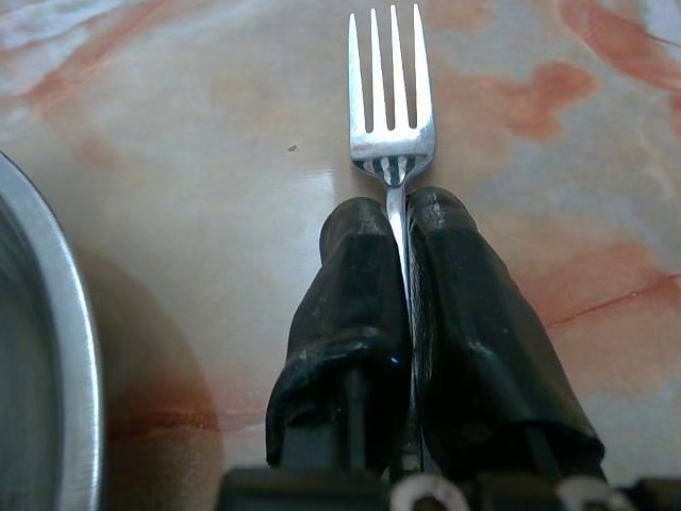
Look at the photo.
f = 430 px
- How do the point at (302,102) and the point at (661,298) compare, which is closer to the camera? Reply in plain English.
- Comparing the point at (302,102) and the point at (661,298), the smaller distance from the camera belongs to the point at (661,298).
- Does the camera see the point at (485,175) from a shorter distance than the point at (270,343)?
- no
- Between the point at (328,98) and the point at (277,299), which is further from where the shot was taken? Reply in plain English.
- Of the point at (277,299) and the point at (328,98), the one farther from the camera is the point at (328,98).
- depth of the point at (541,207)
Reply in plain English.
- Measured from the camera, the point at (541,207) is 11.4 cm away.
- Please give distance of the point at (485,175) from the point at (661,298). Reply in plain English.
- The direct distance between the point at (485,175) and the point at (661,298) works out to 5.1 cm.
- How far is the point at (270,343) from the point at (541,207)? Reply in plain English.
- A straight line from the point at (270,343) to the point at (541,207) would be 7.9 cm long.
